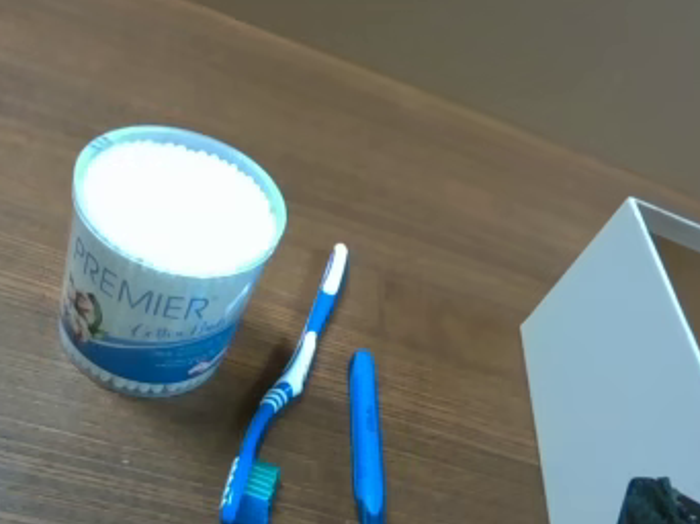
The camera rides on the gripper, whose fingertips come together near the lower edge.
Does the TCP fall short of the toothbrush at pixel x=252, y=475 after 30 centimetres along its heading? No
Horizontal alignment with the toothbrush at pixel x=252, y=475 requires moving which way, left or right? left
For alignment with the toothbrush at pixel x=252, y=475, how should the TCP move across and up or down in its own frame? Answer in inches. left: 1, down: 4
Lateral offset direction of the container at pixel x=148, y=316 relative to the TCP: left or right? left
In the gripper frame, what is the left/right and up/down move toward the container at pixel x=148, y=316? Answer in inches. left: 2, down: 2
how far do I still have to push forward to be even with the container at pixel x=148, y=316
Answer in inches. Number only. 5
